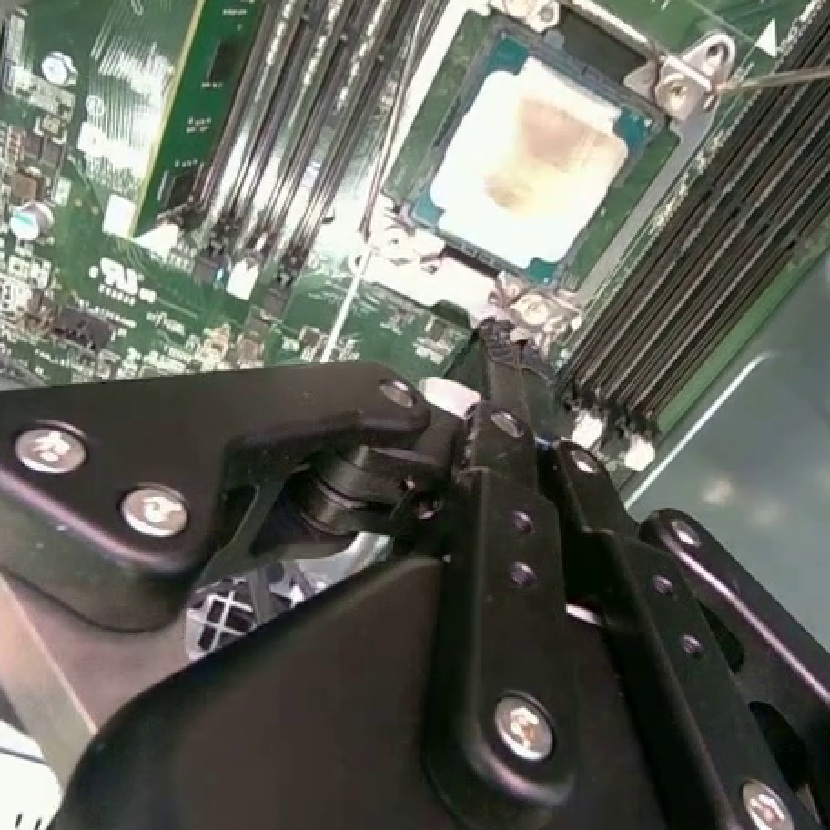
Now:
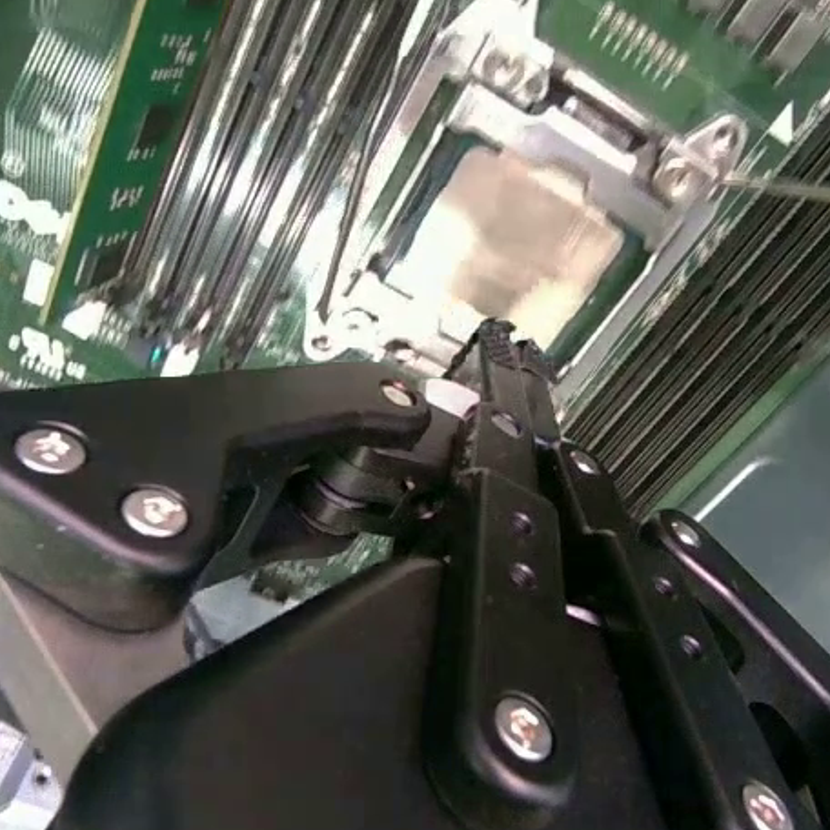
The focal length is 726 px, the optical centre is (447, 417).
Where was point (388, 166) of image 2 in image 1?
[421, 93]
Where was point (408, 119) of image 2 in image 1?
[437, 50]
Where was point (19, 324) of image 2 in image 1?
[98, 255]
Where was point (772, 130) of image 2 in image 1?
[759, 44]
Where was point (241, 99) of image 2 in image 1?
[294, 34]
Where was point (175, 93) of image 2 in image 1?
[240, 29]
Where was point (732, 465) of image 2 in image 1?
[738, 362]
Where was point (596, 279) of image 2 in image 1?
[605, 189]
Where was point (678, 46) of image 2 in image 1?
out of view
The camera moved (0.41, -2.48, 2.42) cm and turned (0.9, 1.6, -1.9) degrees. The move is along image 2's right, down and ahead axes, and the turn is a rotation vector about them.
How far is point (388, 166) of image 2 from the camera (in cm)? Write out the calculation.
In image 1: (421, 93)
Lens distortion: small
With the camera's turn undone = (421, 93) rotated by (-0.9, -1.6, 1.9) degrees = (411, 105)
Shift in y = 105 − 166 = -61 px
Pixels from centre = 105 − 417 = -312 px
Depth = (focal length × move down − pixels from centre × move ahead) / shift = (726 × (-2.48) − (-312) × 2.42) / (-61) = (-1800.48 − (-755.04)) / (-61) = -1045.44 / (-61) = 17.1 cm
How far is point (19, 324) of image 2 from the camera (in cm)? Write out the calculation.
In image 1: (98, 255)
Lens distortion: small
With the camera's turn undone = (98, 255) rotated by (-0.9, -1.6, 1.9) degrees = (79, 253)
Shift in y = 253 − 324 = -71 px
Pixels from centre = 253 − 417 = -164 px
Depth = (focal length × move down − pixels from centre × move ahead) / shift = (726 × (-2.48) − (-164) × 2.42) / (-71) = (-1800.48 − (-396.88)) / (-71) = -1403.6 / (-71) = 19.8 cm
